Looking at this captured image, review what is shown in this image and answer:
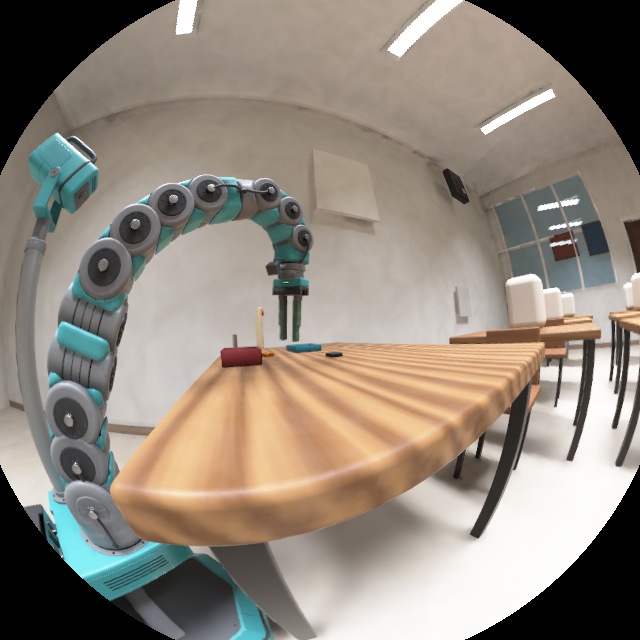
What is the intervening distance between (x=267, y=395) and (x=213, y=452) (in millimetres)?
146

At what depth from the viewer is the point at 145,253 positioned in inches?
8.90

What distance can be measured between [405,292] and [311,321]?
121.2 centimetres

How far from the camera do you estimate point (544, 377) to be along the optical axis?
5.026 ft

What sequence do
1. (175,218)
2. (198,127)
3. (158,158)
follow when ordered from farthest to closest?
(198,127), (158,158), (175,218)

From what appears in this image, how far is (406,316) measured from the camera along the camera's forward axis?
90.08 inches

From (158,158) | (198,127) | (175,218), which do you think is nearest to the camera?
(175,218)

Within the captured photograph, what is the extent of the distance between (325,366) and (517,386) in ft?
1.272

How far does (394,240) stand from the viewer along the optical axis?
233.0cm

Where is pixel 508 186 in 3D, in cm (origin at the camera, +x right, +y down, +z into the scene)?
(479.2, -339.4, 305.6)

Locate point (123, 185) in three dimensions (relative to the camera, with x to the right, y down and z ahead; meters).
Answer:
(-2.026, -1.387, 1.174)

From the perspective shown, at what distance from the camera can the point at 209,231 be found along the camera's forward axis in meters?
1.556

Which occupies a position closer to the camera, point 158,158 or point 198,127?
point 158,158

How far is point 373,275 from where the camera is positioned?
2.151 metres

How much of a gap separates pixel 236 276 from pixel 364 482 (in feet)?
5.751

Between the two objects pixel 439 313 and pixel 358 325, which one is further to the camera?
pixel 439 313

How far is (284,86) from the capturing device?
1618 millimetres

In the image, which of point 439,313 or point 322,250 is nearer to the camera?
point 322,250

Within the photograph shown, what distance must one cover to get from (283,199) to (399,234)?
7.819ft

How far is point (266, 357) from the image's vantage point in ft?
2.404

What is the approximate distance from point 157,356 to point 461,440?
1.865 meters

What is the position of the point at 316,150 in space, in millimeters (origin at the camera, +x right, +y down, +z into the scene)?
(-41, -1961, 1903)

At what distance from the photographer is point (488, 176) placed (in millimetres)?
3092
